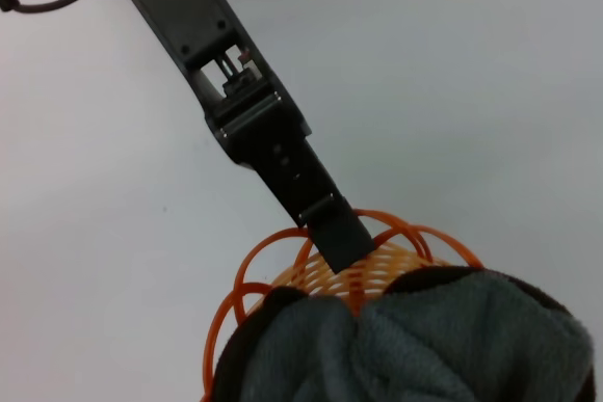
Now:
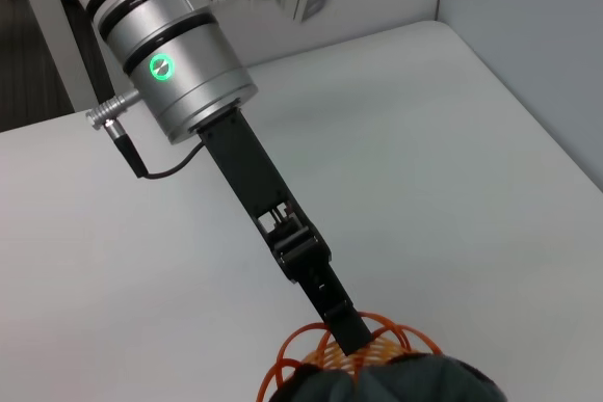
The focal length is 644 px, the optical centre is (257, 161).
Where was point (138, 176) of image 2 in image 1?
[5, 7]
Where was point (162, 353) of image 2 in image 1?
[119, 255]
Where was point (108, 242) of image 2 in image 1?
[50, 124]
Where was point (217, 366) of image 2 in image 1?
[186, 268]
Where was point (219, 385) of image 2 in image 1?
[189, 291]
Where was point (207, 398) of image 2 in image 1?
[174, 306]
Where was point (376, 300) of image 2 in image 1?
[380, 184]
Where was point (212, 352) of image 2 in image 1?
[179, 252]
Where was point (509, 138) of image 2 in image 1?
out of view
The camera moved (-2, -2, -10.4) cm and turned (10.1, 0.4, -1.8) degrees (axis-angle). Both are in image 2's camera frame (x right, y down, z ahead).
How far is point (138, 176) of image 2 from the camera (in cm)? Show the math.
Match in image 1: (5, 7)
Lens distortion: small
Without the rotation = (5, 7) rotated by (-10.1, -0.4, 1.8) degrees = (10, 115)
Parallax in x = 10 - 138 = -128 px
Pixels from centre = 10 - 257 = -247 px
Depth = (focal length * move right - pixels from centre * move ahead) / parallax = (644 * (-2) - (-247) * (-10.4)) / (-128) = (-1288 - 2568.8) / (-128) = -3856.8 / (-128) = 30.1 cm
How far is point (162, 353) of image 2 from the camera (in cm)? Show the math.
Match in image 1: (119, 255)
Lens distortion: small
Without the rotation = (119, 255) rotated by (-10.1, -0.4, 1.8) degrees = (103, 371)
Parallax in x = 103 - 162 = -59 px
Pixels from centre = 103 - 257 = -154 px
Depth = (focal length * move right - pixels from centre * move ahead) / parallax = (644 * (-2) - (-154) * (-10.4)) / (-59) = (-1288 - 1601.6) / (-59) = -2889.6 / (-59) = 49.0 cm
